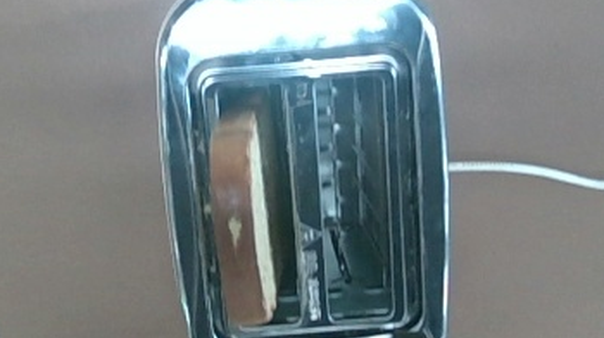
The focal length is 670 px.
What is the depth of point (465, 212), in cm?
55.7
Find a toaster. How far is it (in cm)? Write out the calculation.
Pixel: (302, 23)
Edge pixels: (165, 196), (448, 176)
Size in the image = √((448 - 165)² + (196 - 176)²) = 284 px
Actual size ≈ 15.6 cm
Distance = focal length × actual size / size in the image = 670 × 15.6 / 284 = 36.8 cm
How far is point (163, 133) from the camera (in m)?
0.367
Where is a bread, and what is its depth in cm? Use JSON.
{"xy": [245, 223], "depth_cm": 31.9}
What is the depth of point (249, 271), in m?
0.322
